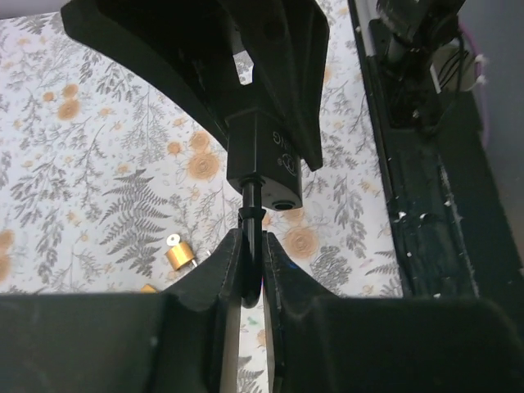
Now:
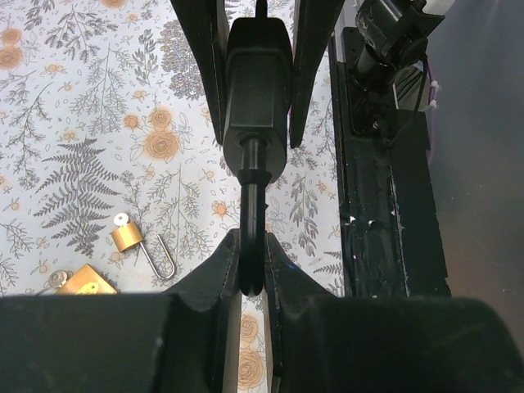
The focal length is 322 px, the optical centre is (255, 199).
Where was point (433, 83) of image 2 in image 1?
[478, 58]
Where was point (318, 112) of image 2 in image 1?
[353, 110]
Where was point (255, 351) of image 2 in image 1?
hidden
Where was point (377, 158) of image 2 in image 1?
[423, 147]
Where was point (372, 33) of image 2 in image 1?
[394, 22]
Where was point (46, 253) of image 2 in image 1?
[112, 277]
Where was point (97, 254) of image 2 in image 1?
[155, 274]
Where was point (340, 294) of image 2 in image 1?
[397, 294]
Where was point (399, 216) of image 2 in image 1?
[456, 206]
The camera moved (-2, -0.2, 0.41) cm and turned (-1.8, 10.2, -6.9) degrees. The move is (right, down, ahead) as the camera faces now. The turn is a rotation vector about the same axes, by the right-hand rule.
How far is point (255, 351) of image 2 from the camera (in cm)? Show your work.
In image 1: hidden, so can't triangulate
Depth ≈ 34.7 cm
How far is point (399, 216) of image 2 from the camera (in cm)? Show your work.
In image 1: (456, 206)
Lens distortion: small
Corrected for the turn = (456, 206) rotated by (1.8, -10.2, 6.9) degrees = (382, 214)
Shift in x = 382 − 399 = -17 px
Pixels from centre = 382 − 255 = 127 px
Depth = (focal length × move right − pixels from centre × move ahead) ÷ shift = (322 × (-2) − 127 × 0.41) ÷ (-17) = (-644 − 52.07) ÷ (-17) = -696.07 ÷ (-17) = 40.9 cm
